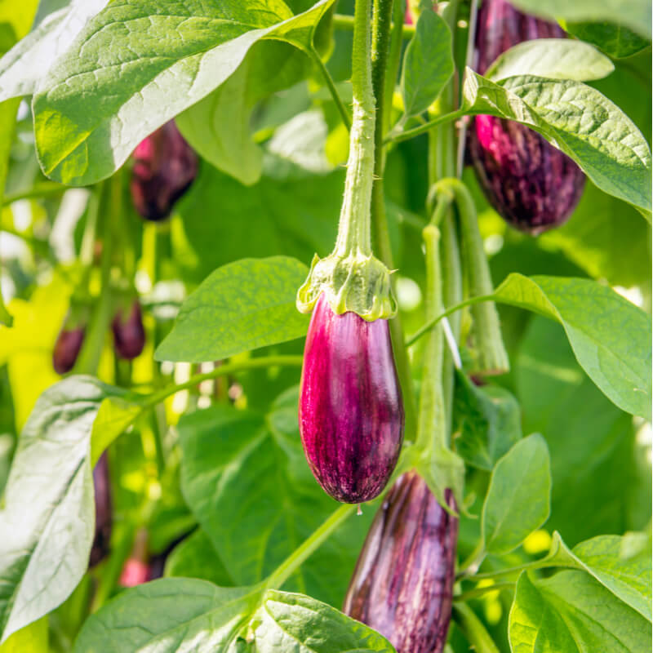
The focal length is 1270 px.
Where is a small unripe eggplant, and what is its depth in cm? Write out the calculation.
Location: (350, 405)
Endpoints: (322, 294), (357, 503)
Size in pixels = √((357 - 322)² + (503 - 294)²) = 212 px
True size ≈ 11.8 cm
Depth = focal length · true size / size in pixels = 1270 · 11.8 / 212 = 70.7 cm
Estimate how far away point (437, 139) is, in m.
0.968
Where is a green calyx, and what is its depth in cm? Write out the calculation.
Location: (349, 286)
Endpoints: (306, 279), (392, 292)
Size in pixels = √((392 - 306)² + (292 - 279)²) = 87 px
True size ≈ 4.8 cm
Depth = focal length · true size / size in pixels = 1270 · 4.8 / 87 = 70.1 cm
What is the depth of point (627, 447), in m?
1.200
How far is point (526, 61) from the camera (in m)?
0.840
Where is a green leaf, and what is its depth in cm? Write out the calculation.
Location: (238, 312)
Endpoints: (155, 354), (307, 271)
Size in pixels = √((307 - 155)² + (354 - 271)²) = 173 px
True size ≈ 11.1 cm
Depth = focal length · true size / size in pixels = 1270 · 11.1 / 173 = 81.5 cm
